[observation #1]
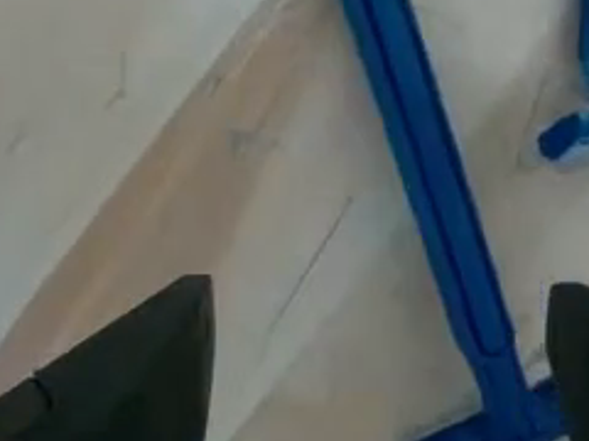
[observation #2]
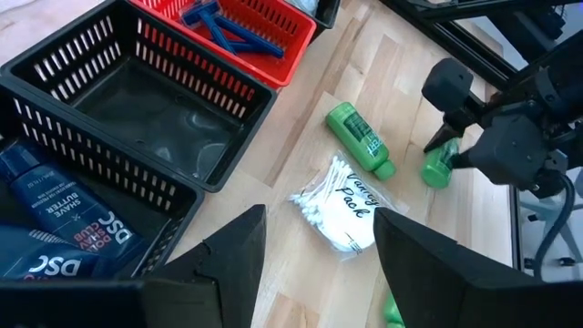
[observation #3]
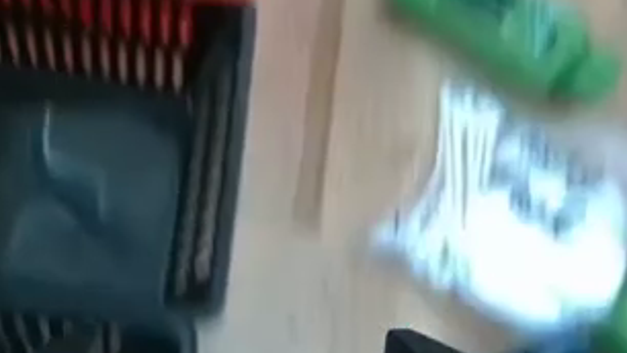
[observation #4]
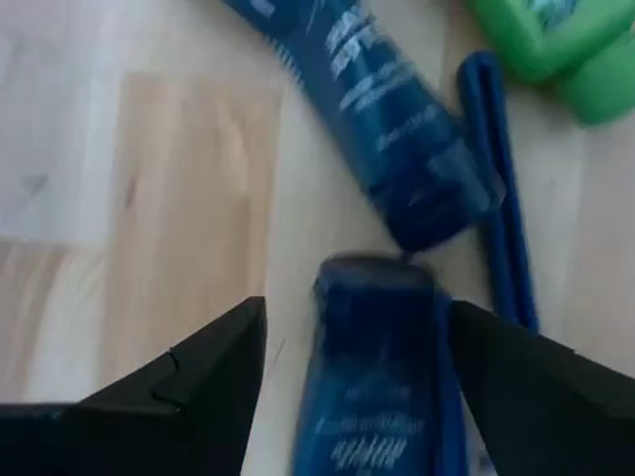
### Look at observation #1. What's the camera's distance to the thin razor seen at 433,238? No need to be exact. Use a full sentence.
The picture puts the thin razor seen at 433,238 at a depth of 143 mm.

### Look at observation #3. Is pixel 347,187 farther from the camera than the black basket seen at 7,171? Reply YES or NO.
YES

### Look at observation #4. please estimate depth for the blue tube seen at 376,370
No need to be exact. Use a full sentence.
Along the camera's viewing axis, the blue tube seen at 376,370 is 101 mm out.

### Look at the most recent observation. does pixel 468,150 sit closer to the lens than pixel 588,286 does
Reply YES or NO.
YES

